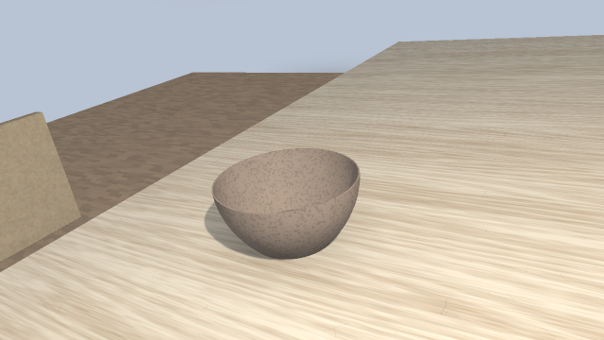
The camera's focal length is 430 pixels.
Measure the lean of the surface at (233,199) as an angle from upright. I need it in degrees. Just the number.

22

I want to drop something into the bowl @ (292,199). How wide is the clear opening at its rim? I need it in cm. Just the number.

12

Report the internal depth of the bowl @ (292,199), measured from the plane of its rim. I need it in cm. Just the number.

5

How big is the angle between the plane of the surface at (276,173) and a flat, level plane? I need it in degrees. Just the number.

72

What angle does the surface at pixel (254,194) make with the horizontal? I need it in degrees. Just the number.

64

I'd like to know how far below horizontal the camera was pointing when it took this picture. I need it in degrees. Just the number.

24

